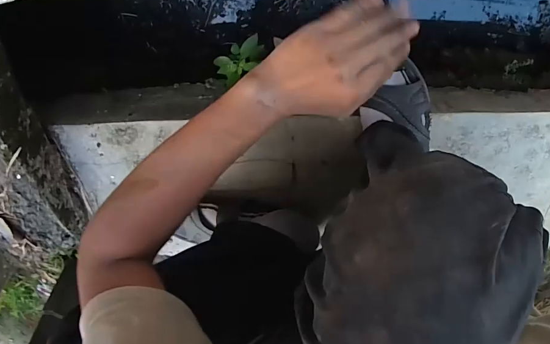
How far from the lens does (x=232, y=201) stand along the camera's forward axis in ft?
2.022

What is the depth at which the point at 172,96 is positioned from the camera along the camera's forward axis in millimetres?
662

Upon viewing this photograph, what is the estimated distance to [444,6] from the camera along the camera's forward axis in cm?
81.8

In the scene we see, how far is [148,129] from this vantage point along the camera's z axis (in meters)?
0.618

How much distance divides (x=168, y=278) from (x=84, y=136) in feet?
0.965

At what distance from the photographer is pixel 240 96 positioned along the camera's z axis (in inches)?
12.94

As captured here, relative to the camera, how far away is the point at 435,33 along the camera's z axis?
83.9 cm

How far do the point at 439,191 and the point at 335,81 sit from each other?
0.145 meters

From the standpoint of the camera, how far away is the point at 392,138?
440 mm

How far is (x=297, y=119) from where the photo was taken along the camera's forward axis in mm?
573

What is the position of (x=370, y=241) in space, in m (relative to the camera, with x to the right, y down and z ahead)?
(0.045, 0.034, 0.173)

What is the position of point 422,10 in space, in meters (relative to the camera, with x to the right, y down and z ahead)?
(0.367, -0.400, 0.823)

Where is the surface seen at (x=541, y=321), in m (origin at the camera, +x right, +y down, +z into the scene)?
(0.199, 0.125, 0.219)

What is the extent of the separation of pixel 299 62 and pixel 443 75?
48.2cm

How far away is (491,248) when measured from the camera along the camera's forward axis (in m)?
0.151

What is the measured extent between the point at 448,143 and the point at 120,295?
0.529 meters
